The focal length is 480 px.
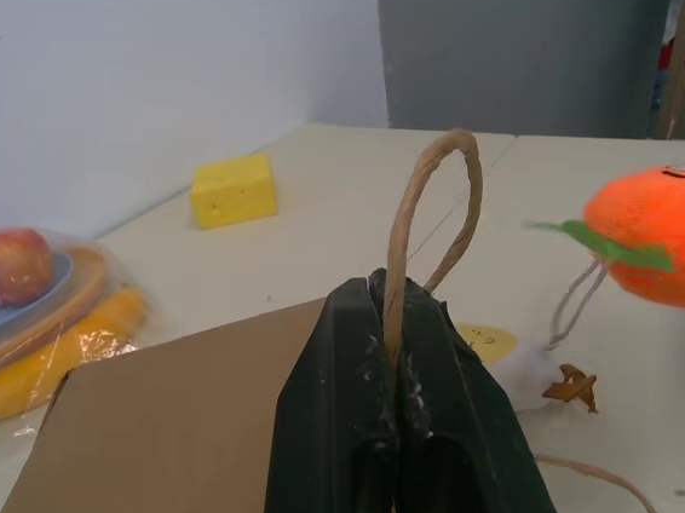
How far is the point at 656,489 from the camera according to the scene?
0.781ft

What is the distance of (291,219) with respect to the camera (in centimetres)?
56.8

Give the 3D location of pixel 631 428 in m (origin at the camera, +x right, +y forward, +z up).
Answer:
(0.164, 0.268, -0.098)

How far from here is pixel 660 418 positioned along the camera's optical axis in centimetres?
27.1

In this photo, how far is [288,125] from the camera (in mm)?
848

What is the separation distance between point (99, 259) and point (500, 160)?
1.596 feet

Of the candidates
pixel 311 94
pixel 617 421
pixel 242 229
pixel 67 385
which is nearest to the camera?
pixel 67 385

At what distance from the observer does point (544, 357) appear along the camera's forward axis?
0.888ft

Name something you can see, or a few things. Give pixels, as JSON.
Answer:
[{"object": "handle", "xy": [435, 225]}]

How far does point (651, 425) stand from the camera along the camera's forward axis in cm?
26.8

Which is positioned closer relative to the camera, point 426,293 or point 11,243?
point 426,293

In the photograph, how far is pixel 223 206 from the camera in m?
0.57

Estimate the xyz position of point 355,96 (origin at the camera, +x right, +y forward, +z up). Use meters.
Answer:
(0.026, 0.981, 0.331)

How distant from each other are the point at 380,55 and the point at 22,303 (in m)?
0.86

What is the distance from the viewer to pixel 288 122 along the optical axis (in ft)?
2.78

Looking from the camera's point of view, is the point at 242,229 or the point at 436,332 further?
the point at 242,229

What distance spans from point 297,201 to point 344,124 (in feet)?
1.38

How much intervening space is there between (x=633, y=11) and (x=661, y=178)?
0.91m
